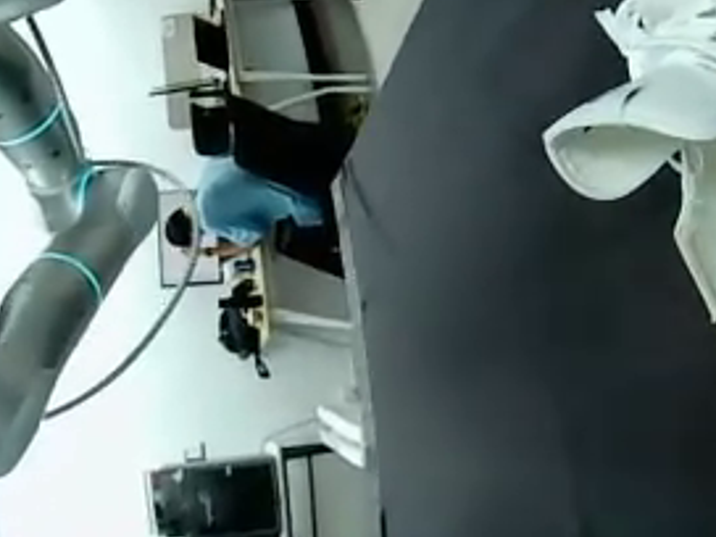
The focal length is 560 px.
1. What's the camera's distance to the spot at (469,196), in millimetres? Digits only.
582
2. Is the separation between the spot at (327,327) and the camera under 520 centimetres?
yes
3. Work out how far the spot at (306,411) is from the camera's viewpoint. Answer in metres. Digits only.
3.101
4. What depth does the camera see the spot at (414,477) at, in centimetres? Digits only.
75.3
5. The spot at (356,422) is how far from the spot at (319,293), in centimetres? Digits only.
93.7
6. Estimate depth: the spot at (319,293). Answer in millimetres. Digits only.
3300
